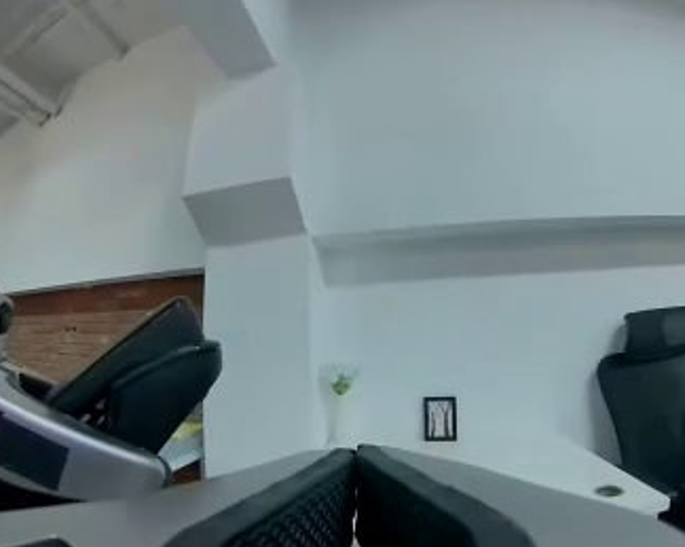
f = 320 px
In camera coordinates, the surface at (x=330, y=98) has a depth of 1.194 m.
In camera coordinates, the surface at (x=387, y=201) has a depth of 1.046 m.
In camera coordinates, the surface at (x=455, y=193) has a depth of 0.999 m.
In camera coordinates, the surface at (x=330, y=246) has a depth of 1.170 m.
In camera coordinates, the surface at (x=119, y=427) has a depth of 0.129 m.
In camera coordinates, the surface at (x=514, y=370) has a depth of 0.984 m.
